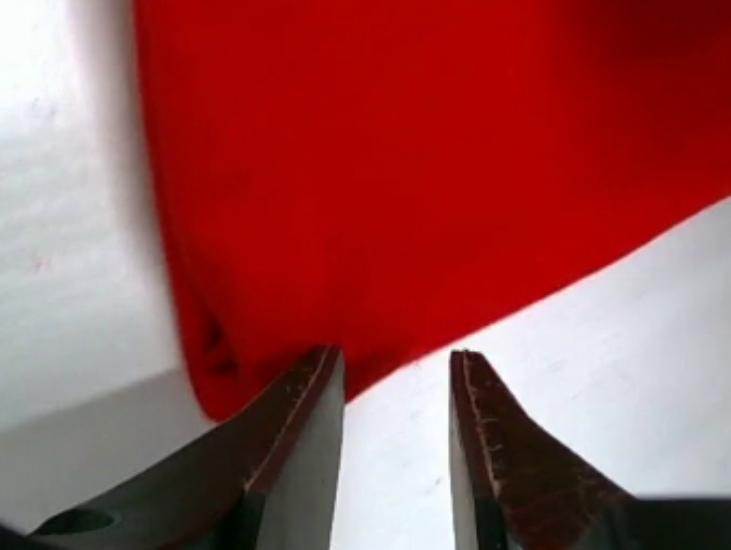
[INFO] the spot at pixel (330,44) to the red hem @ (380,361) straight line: 6.9 centimetres.
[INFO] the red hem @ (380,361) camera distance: 18.6 centimetres.
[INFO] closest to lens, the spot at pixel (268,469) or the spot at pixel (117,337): The spot at pixel (268,469).
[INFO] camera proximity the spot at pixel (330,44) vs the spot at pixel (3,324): The spot at pixel (3,324).
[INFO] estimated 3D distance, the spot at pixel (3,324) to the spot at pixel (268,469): 6.3 centimetres.
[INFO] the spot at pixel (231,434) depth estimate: 10.3 centimetres.
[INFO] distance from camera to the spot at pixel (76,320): 14.2 centimetres.
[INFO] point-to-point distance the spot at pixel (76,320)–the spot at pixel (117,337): 0.8 centimetres.
